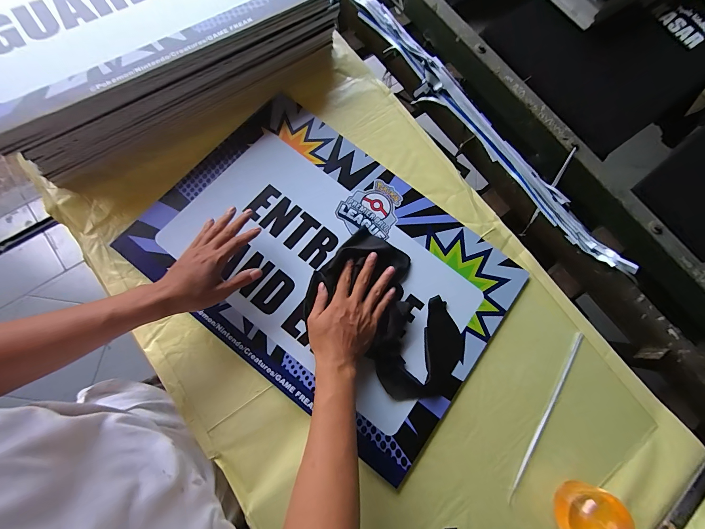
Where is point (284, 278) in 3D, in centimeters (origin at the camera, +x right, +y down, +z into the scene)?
(-11.4, 2.3, 52.0)

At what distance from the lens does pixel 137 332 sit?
0.477 m

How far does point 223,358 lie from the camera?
48.3 cm

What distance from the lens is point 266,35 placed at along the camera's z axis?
0.536 m

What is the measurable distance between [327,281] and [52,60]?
20.36 inches

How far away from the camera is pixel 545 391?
0.506 m

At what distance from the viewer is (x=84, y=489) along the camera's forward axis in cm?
24.2

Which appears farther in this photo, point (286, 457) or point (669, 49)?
point (669, 49)

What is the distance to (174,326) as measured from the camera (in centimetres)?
49.0

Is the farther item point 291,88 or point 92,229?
point 291,88

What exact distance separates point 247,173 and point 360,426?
18.39 inches

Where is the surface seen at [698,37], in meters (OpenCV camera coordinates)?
(0.850, -0.559, 0.761)

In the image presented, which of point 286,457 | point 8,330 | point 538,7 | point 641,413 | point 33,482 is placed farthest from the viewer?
point 538,7

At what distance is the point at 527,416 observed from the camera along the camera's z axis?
0.496 meters

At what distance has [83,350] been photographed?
0.379 meters

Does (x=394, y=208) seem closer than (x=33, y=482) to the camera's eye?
No

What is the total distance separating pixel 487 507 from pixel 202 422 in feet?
1.451

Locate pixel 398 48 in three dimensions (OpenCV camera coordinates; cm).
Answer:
(9.2, -43.1, 61.7)

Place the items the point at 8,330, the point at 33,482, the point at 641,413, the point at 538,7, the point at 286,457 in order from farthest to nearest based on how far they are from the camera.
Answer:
the point at 538,7, the point at 641,413, the point at 286,457, the point at 8,330, the point at 33,482

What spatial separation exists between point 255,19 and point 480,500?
0.847m

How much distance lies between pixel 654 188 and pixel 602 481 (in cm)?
57.0

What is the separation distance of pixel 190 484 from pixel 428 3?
3.098 feet

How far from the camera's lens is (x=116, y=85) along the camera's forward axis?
18.11 inches
